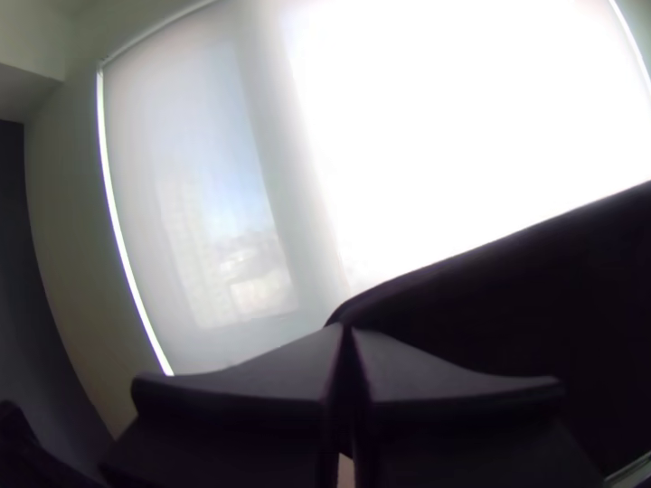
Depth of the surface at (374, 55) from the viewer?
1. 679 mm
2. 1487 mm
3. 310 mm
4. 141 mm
1
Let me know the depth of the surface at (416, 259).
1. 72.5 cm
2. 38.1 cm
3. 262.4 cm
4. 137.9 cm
1
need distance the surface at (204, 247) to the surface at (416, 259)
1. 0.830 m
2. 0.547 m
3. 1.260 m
2
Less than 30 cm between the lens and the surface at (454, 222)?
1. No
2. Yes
1
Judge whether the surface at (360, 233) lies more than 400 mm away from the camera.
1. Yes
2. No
1
